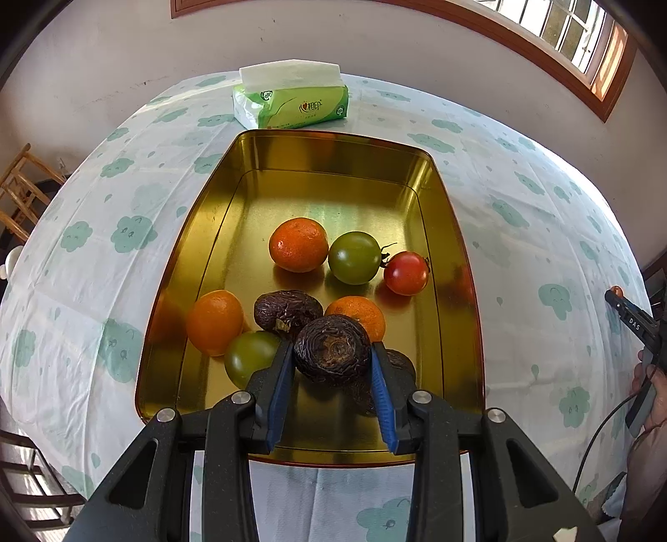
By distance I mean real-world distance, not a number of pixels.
How far off is the spot at x=195, y=282 from the spot at x=313, y=478?
Answer:
Close to 15.0 cm.
the spot at x=448, y=314 further from lens than the spot at x=413, y=409
(Y/N)
Answer:
Y.
how far past the spot at x=206, y=426 is the spot at x=535, y=318, depth-wise
Answer:
12.3 cm.
which is deeper the spot at x=313, y=478 or the spot at x=195, y=282
Answer:
The spot at x=195, y=282 is more distant.
Measure the spot at x=535, y=318 to the spot at x=138, y=394, straight line.
Answer:
It's about 30.8 cm.
